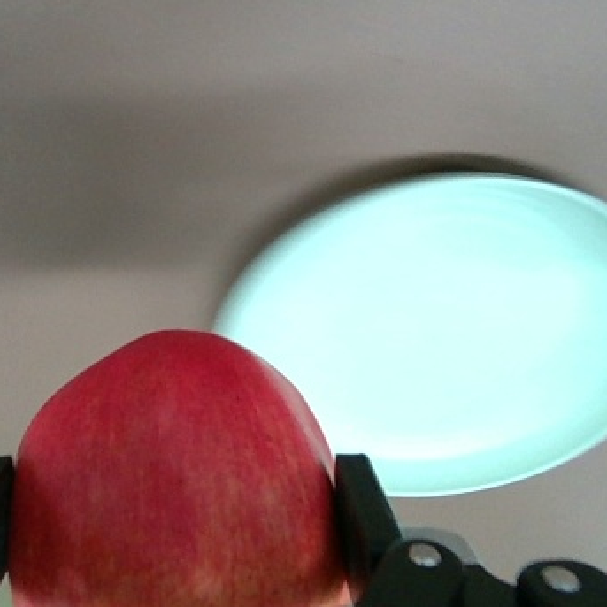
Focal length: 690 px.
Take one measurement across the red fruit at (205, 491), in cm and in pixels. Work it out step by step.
Physical size: about 6.6 cm
Endpoints: (15, 491), (331, 491)
Size in the image = 331 - 15 = 316 px
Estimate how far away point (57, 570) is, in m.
0.129
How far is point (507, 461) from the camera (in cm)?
40.1
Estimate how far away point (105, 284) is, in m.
0.358
